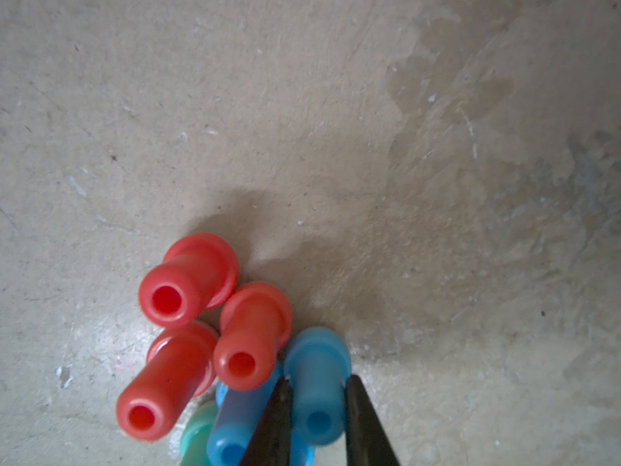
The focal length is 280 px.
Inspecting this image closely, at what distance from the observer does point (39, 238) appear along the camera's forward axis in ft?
0.352

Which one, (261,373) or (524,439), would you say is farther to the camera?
(524,439)

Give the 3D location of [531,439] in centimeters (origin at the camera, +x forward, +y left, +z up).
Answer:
(12.8, -10.4, -9.1)

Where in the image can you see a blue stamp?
[315, 357]

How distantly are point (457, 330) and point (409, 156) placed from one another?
7.3 centimetres

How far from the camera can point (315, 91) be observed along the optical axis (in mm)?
104

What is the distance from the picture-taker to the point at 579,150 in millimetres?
110

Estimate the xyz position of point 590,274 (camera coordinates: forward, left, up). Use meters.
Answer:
(0.118, -0.121, -0.017)

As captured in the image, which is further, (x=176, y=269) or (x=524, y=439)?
(x=524, y=439)

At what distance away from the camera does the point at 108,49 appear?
3.91 inches

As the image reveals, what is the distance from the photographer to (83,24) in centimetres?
9.8

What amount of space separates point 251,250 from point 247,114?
4.8cm

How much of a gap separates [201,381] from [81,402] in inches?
2.48

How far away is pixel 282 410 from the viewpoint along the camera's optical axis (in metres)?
0.078

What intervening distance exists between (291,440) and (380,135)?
10.2cm

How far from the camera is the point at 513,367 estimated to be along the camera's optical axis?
0.402ft

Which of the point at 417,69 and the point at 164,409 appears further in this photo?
the point at 417,69

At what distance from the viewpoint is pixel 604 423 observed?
0.128m
